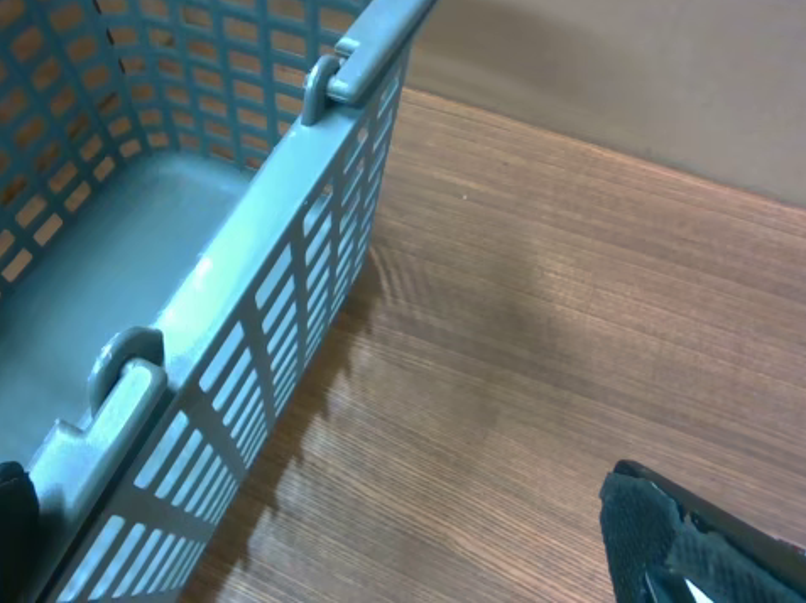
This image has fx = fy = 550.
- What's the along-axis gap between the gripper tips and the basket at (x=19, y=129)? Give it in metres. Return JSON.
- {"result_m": 0.320}
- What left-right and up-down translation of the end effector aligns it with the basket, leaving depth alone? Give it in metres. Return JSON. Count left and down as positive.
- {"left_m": 0.211, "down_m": -0.013}
